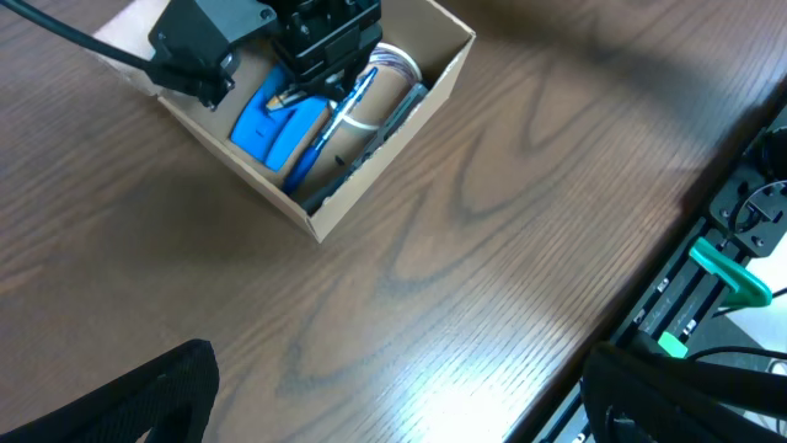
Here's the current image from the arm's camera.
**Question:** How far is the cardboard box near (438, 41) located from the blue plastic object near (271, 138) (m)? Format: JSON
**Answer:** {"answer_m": 0.166}

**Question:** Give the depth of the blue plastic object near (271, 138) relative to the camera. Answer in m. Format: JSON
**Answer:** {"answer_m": 0.353}

